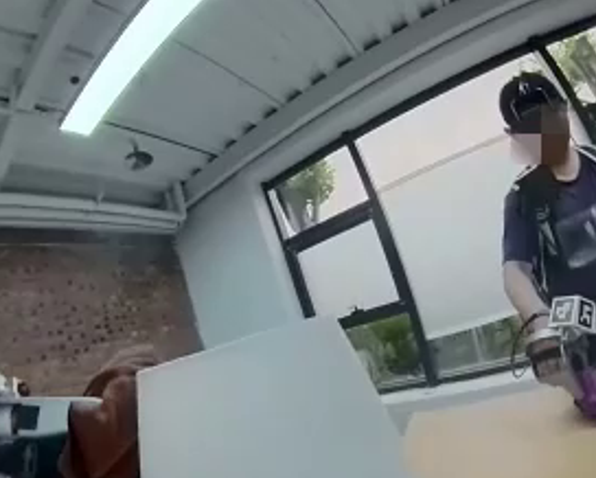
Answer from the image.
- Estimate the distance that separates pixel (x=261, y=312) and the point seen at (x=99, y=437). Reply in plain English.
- A straight line from pixel (x=261, y=312) to the point seen at (x=99, y=437) would be 284 centimeters long.
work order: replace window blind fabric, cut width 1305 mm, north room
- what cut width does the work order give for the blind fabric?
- the cut width is 1305 mm.
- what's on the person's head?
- there's a dark cap on their head.
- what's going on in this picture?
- a tilted view of a room with a brick wall and big dark-framed windows, where someone is reaching down toward a pale tabletop.
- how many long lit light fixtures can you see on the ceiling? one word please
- one
